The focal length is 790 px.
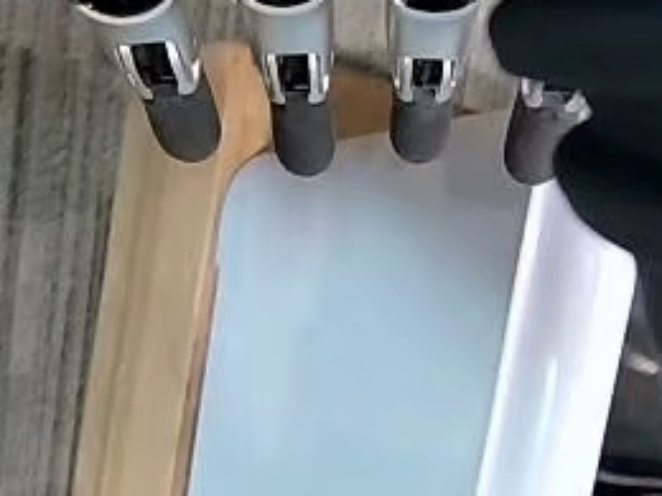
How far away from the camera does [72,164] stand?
58.1 centimetres

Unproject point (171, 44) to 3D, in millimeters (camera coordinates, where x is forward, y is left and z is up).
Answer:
(148, 29, 36)

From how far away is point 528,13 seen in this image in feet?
0.220

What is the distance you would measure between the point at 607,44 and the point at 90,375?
0.580 metres

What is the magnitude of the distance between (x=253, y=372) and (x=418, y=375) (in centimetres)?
13.6

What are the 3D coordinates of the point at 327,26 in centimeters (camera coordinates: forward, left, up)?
(16.1, 0.1, 4.3)

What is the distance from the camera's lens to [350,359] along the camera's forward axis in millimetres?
323

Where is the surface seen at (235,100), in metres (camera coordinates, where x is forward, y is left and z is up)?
(0.461, 0.054, 0.083)

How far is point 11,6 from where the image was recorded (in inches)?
21.98

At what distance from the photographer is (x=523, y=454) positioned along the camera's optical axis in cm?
19.1

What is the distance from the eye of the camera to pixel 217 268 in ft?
1.494

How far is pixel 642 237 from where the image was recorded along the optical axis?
0.208 feet

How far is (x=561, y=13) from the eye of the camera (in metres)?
0.062

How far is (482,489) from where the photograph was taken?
0.197 m

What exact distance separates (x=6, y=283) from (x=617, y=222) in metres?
0.564
